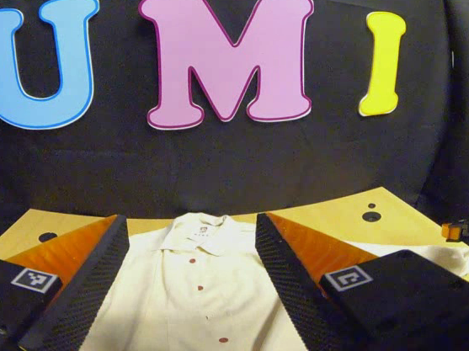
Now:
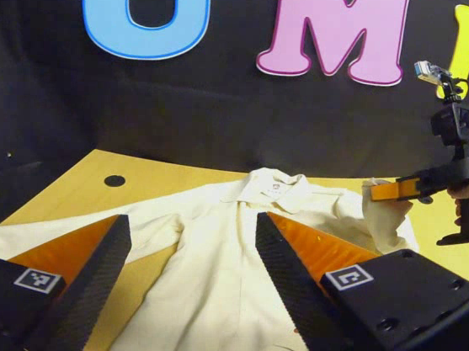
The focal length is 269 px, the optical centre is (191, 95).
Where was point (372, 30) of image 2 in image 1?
[267, 65]
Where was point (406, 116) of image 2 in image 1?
[326, 144]
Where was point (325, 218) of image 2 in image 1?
[253, 257]
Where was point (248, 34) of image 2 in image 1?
[137, 90]
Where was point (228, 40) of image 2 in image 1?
[119, 99]
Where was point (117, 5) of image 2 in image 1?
[9, 79]
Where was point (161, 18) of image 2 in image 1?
[50, 87]
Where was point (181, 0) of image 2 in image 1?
[64, 67]
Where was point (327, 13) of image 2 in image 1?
[212, 57]
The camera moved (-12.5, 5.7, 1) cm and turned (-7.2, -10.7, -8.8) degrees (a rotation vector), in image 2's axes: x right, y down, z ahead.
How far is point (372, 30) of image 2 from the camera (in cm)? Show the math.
In image 1: (267, 65)
Lens distortion: too large to triangulate
Estimated depth: about 46.5 cm
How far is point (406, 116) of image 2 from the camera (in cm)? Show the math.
In image 1: (326, 144)
Lens distortion: too large to triangulate
Estimated depth: about 51.7 cm
